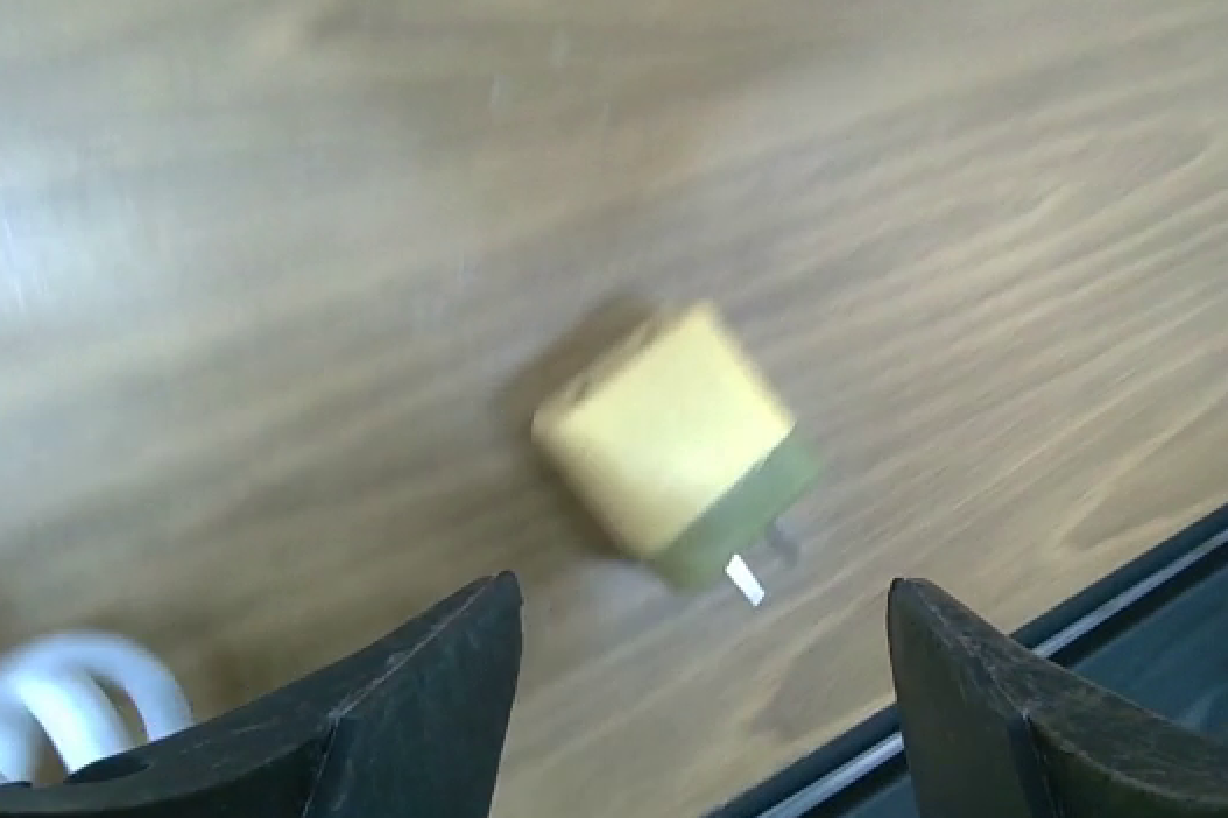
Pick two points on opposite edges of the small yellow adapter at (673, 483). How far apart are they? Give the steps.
Physical span ≈ 4.3 cm
Edge pixels: (610, 533), (778, 401)
Span in the image = √((778 − 610)² + (533 − 401)²) = 214 px
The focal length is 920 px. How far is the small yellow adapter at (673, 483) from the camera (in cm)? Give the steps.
Depth = focal length × physical span / span in the image = 920 × 4.3 / 214 = 18.5 cm
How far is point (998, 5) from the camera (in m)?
0.23
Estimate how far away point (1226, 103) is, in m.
0.27
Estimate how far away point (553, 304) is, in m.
0.19
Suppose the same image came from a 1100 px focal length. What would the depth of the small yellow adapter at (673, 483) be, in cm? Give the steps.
Depth = focal length × physical span / span in the image = 1100 × 4.3 / 214 = 22.1 cm
